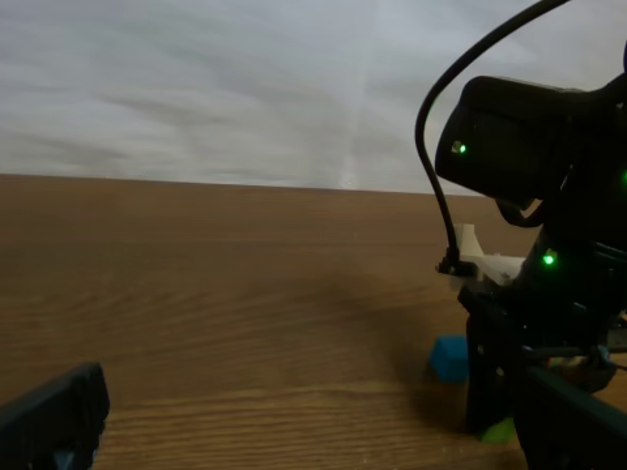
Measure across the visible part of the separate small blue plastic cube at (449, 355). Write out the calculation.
Actual size ~ 3.7 cm
Edge pixels: (449, 336), (449, 381)
Size in the image = 381 - 336 = 45 px
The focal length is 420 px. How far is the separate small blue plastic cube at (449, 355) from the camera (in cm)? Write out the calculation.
Distance from the camera = focal length * actual size / size in the image = 420 * 3.7 / 45 = 34.5 cm
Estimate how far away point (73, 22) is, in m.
0.494
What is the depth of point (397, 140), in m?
0.670
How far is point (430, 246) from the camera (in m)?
0.565
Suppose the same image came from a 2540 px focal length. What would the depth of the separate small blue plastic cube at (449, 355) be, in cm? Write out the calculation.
Distance from the camera = focal length * actual size / size in the image = 2540 * 3.7 / 45 = 208.8 cm
